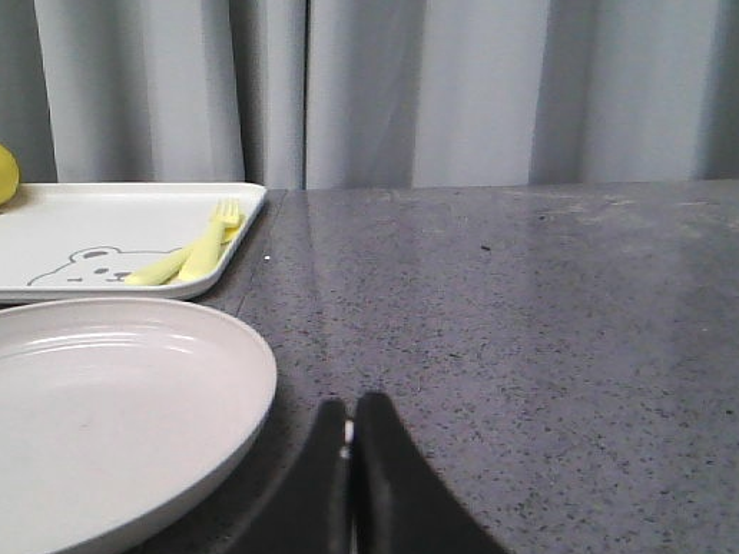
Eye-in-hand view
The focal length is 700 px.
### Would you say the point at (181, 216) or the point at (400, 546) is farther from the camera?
point at (181, 216)

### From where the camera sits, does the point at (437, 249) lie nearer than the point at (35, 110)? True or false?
true

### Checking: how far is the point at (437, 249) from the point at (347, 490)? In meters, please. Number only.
0.451

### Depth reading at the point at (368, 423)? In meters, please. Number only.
0.101

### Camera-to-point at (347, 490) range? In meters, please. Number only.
0.085

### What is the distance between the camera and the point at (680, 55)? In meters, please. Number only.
0.670

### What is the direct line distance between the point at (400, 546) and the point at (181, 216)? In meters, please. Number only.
0.565

